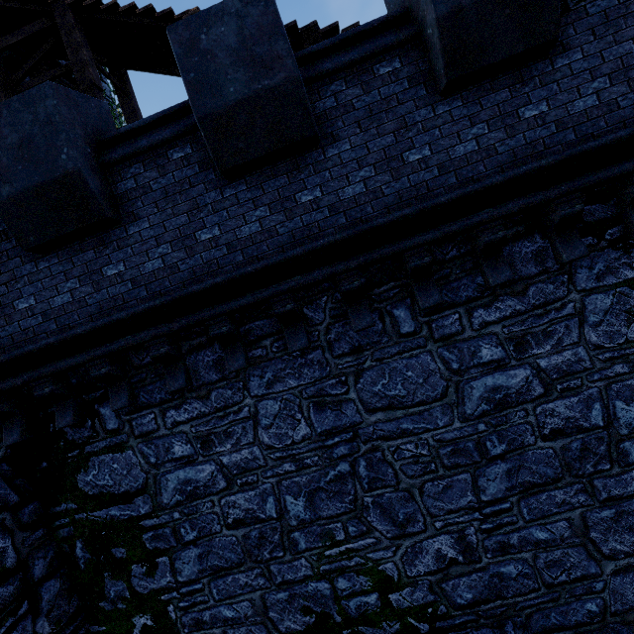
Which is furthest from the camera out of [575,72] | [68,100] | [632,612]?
[632,612]

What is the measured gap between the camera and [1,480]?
203 inches

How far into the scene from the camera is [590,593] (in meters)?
4.60

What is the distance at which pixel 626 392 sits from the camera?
4.46 meters

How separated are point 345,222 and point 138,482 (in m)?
5.28

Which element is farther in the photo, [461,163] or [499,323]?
[499,323]

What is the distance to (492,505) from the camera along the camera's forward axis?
4688 mm

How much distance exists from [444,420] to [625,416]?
97.5 inches

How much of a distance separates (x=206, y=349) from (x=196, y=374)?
45cm

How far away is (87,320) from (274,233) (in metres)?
3.05

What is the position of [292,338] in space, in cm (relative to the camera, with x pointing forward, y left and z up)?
(471, 36, -32)

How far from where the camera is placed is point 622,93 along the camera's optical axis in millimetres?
3887

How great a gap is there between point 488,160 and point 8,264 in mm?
6950

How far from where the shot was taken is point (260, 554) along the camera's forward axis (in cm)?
505

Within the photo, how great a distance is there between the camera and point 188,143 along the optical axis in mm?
4418

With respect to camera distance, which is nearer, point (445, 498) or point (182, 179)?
point (182, 179)

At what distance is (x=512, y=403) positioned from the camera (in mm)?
4609

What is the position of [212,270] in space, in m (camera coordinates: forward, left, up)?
(4.45, 1.47, 0.65)

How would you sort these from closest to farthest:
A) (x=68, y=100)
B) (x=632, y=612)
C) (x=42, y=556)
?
(x=68, y=100) < (x=632, y=612) < (x=42, y=556)

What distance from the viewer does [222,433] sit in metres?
5.04

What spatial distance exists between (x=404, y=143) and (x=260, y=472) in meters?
5.22

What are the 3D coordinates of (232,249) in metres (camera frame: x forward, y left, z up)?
(4.41, 1.18, 0.94)
